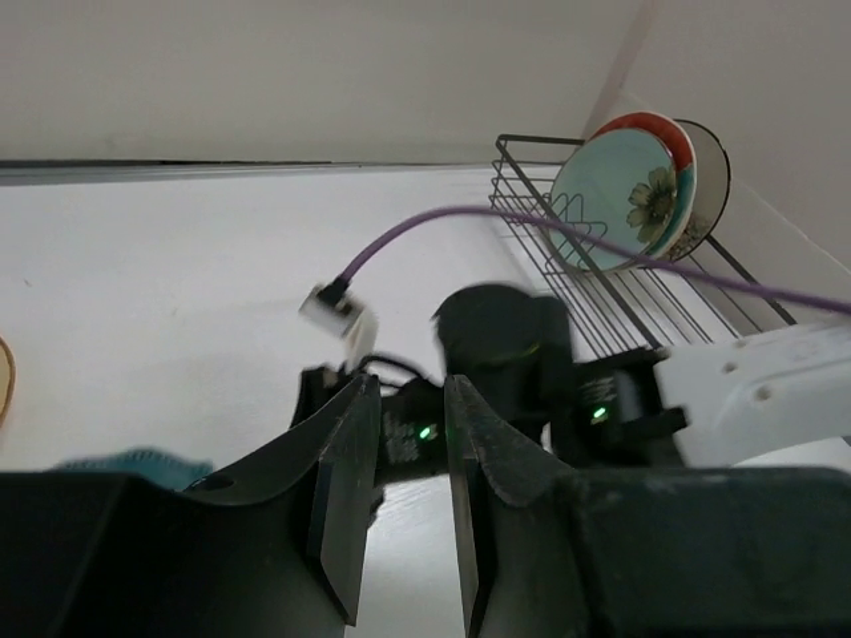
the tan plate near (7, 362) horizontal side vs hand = left
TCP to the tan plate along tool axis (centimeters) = 16
